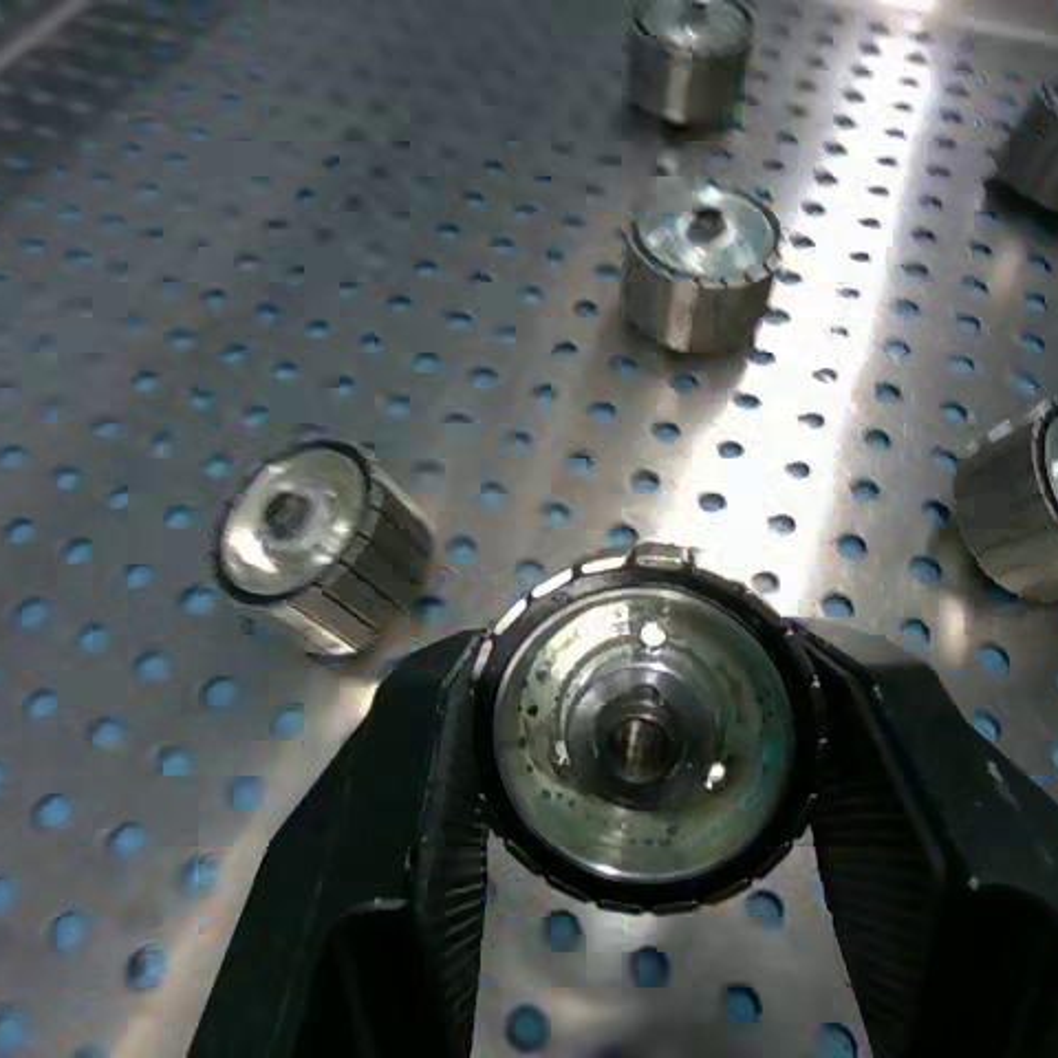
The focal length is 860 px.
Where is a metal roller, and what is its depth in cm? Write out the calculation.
Pixel: (322, 541)
Edge pixels: (243, 489), (411, 602)
Size in the image = √((411 − 243)² + (602 − 489)²) = 202 px
Physical size ≈ 4.4 cm
Depth = focal length × physical size ÷ size in the image = 860 × 4.4 ÷ 202 = 18.7 cm
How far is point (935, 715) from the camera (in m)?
0.076
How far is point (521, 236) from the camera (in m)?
0.269
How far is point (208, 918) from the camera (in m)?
0.172
